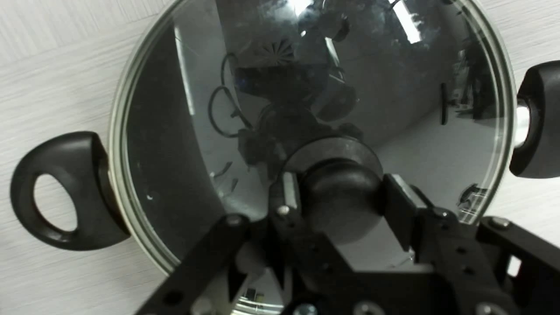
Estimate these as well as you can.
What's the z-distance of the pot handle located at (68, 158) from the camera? 19.0 cm
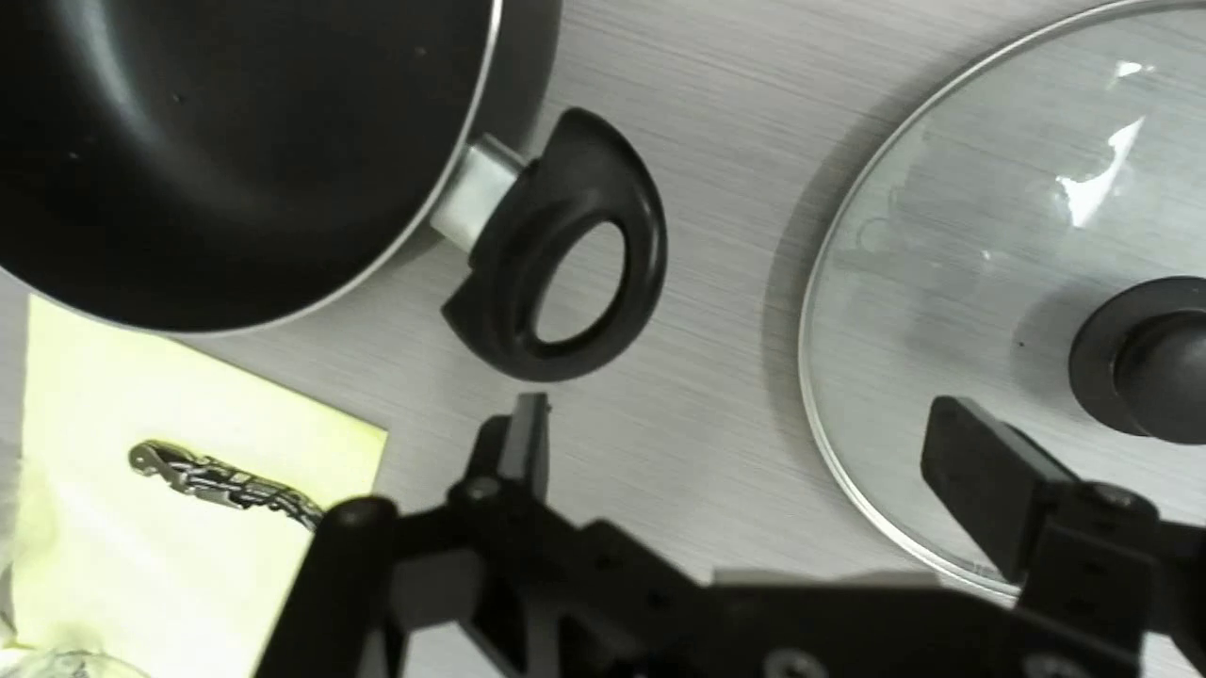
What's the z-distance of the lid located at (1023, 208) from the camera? 27.7 cm
